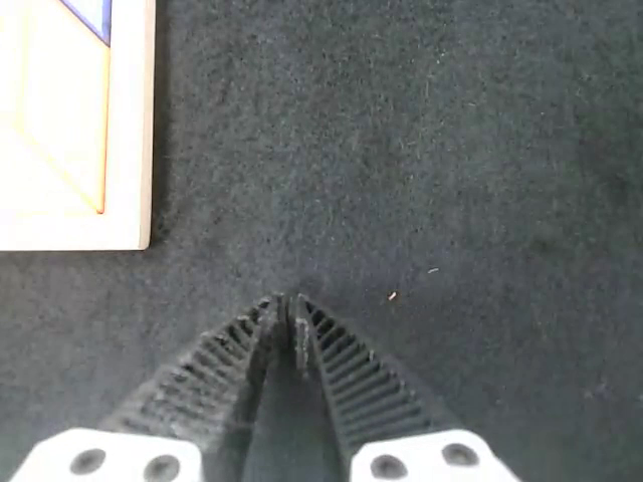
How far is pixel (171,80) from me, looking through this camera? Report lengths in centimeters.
approx. 14.3 cm
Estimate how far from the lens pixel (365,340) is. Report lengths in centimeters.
approx. 10.4 cm
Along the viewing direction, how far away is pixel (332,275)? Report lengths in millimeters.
approx. 136 mm
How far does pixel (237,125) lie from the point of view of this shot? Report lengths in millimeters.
approx. 141 mm
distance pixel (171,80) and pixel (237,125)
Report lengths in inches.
approx. 1.0 in
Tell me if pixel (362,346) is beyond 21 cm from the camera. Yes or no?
no
